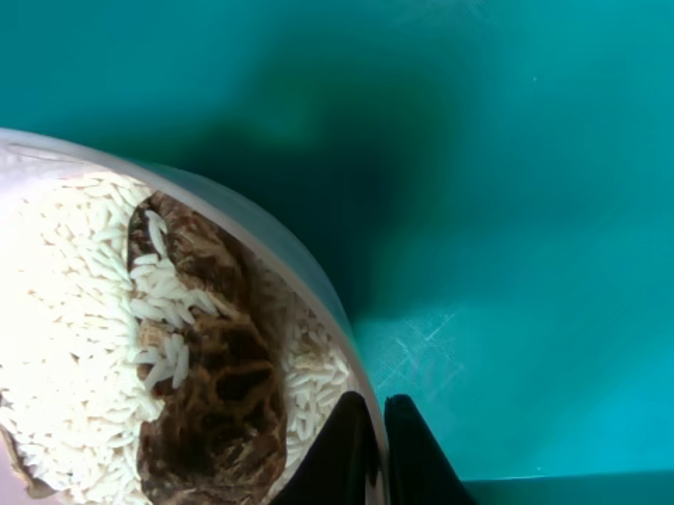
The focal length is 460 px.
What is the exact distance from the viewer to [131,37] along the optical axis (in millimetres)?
101

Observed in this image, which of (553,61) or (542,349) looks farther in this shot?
(542,349)

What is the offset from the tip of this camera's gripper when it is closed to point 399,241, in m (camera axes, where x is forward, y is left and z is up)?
(0.015, -0.008, 0.037)

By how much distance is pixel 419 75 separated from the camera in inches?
3.84

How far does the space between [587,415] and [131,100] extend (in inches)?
5.56

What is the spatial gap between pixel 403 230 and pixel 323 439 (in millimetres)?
54

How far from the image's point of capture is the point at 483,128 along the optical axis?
0.328 ft

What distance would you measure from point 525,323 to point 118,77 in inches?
4.41

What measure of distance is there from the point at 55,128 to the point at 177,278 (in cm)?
4.4

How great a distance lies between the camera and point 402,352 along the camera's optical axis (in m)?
0.120

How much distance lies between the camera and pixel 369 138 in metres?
0.103

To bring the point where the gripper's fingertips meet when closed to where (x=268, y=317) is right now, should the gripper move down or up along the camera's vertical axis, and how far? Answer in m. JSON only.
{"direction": "up", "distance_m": 0.019}

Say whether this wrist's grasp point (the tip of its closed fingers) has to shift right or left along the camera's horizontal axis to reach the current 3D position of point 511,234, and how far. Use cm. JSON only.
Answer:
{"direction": "right", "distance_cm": 3.5}

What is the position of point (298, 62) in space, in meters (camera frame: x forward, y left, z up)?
(0.099, 0.008, 0.041)

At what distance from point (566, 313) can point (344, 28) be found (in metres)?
0.087

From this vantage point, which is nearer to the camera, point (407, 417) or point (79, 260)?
point (407, 417)

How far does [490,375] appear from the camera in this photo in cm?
12.0

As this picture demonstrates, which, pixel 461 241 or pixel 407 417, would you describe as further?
pixel 461 241

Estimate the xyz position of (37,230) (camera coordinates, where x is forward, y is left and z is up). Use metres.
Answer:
(0.112, 0.070, 0.005)

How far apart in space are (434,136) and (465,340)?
0.053 m

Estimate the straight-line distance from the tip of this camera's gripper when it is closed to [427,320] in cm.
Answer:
3.1

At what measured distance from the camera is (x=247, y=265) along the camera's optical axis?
10.6cm

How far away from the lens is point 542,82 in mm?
96

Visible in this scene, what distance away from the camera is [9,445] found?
12.4 cm

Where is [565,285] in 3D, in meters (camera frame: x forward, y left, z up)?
(0.110, -0.057, -0.008)
